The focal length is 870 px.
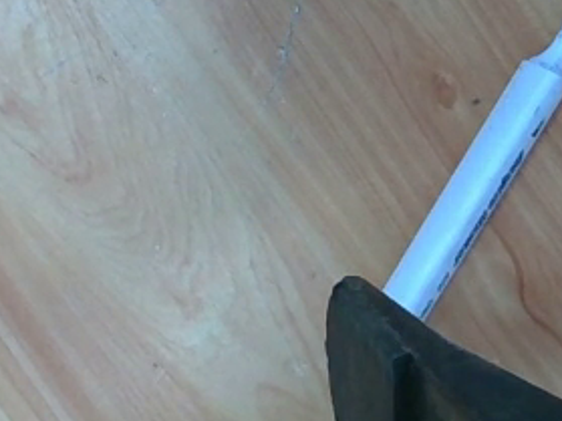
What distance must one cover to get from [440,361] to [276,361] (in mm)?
145

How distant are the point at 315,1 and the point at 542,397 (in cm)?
15.4

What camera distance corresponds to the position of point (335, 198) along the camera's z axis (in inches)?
9.27

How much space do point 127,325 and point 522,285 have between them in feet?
0.357

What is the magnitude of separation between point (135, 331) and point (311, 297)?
0.052m

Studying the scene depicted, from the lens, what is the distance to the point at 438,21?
225mm

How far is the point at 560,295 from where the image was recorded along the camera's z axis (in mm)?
232

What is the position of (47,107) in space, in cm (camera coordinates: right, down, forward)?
(-6.7, -3.0, 24.2)

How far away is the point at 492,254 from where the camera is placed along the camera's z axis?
0.233 m

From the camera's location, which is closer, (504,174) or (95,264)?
(504,174)

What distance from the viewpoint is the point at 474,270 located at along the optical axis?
234 millimetres

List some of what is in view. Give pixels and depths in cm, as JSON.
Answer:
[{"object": "blue pen", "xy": [488, 162], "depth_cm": 22.1}]

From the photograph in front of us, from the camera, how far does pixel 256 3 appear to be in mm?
230

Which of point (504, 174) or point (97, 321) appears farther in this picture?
point (97, 321)

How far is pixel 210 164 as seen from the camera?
0.238m

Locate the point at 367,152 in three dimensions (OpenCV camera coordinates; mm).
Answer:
(22, -16, 233)

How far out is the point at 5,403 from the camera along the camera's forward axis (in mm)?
258

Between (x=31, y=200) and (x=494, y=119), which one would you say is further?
(x=31, y=200)
